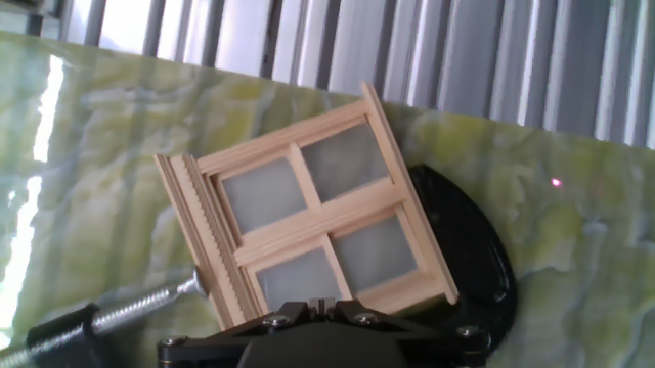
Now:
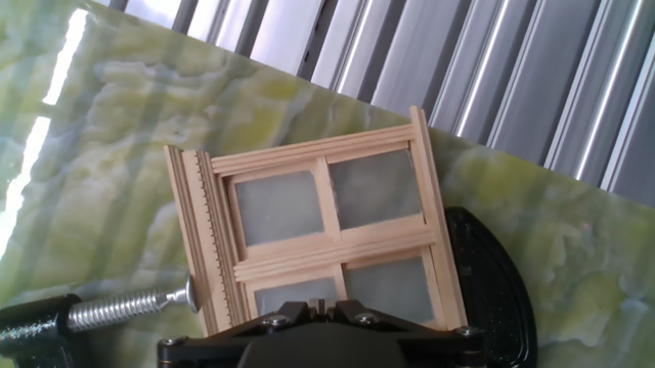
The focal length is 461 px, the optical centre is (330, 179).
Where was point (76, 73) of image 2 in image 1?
[64, 107]
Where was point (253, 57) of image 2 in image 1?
[218, 67]
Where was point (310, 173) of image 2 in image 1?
[286, 158]
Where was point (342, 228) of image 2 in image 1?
[322, 202]
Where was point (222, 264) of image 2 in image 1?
[223, 252]
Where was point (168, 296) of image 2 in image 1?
[178, 289]
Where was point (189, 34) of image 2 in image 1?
[159, 56]
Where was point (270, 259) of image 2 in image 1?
[264, 240]
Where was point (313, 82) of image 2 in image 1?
[274, 79]
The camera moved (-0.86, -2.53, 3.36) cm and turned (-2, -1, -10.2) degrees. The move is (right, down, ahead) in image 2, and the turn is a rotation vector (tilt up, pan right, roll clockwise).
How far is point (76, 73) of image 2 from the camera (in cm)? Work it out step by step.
Same point in image 1: (64, 107)
Lens distortion: small
With the camera's turn undone = (64, 107) rotated by (2, 1, 10.2) degrees = (91, 46)
Shift in y = 46 - 73 = -27 px
Pixels from centre = 46 - 179 = -133 px
Depth = (focal length * move down - pixels from centre * move ahead) / shift = (461 * (-2.53) - (-133) * 3.36) / (-27) = (-1166.33 - (-446.88)) / (-27) = -719.45 / (-27) = 26.6 cm
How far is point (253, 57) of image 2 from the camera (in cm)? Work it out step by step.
Same point in image 1: (218, 67)
Lens distortion: small
With the camera's turn undone = (218, 67) rotated by (2, 1, 10.2) degrees = (249, 33)
Shift in y = 33 - 57 = -24 px
Pixels from centre = 33 - 179 = -146 px
Depth = (focal length * move down - pixels from centre * move ahead) / shift = (461 * (-2.53) - (-146) * 3.36) / (-24) = (-1166.33 - (-490.56)) / (-24) = -675.77 / (-24) = 28.2 cm
